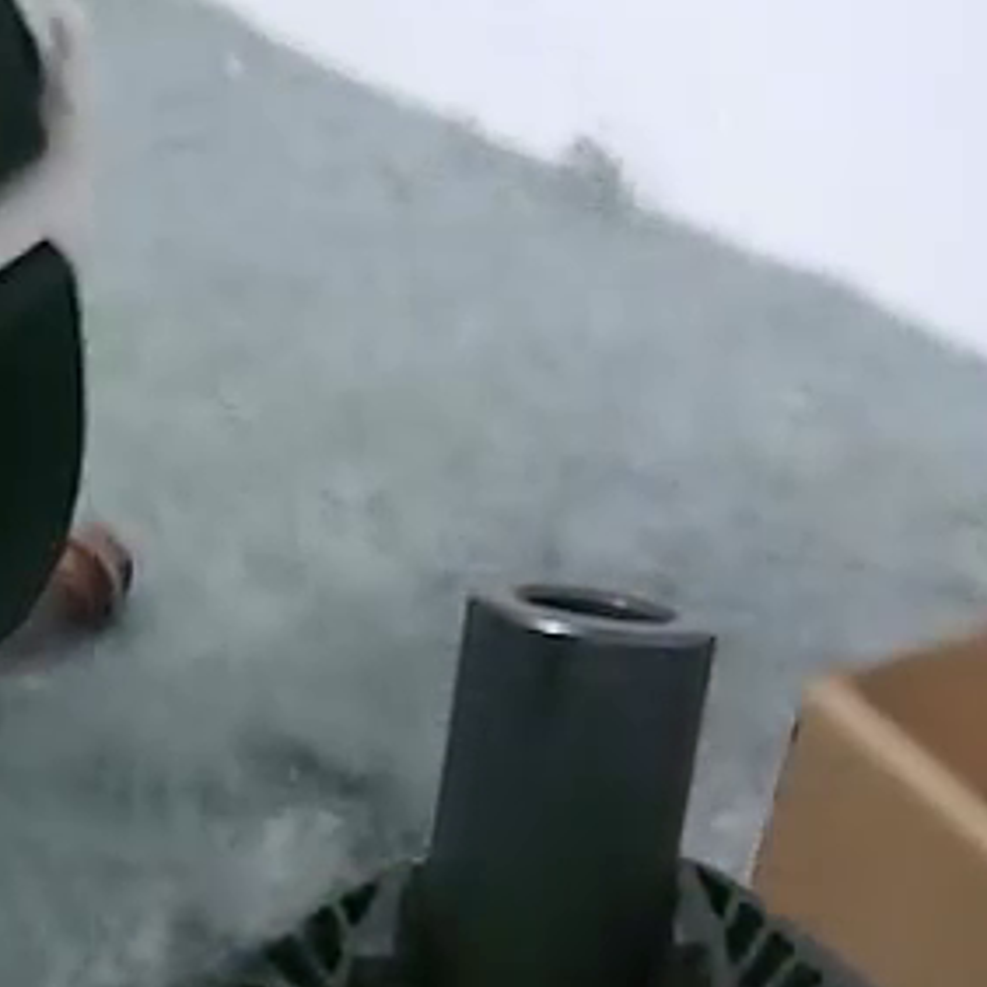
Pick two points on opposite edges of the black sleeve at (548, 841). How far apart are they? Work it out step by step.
Physical size ≈ 1.9 cm
Edge pixels: (435, 823), (680, 864)
Size in the image = √((680 - 435)² + (864 - 823)²) = 248 px
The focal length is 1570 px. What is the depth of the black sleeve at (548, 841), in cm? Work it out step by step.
Depth = focal length · physical size / size in the image = 1570 · 1.9 / 248 = 12.0 cm
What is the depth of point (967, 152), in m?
0.46
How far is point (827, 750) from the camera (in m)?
0.21
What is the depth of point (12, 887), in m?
0.20
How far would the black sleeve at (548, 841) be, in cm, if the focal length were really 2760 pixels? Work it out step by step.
Depth = focal length · physical size / size in the image = 2760 · 1.9 / 248 = 21.1 cm
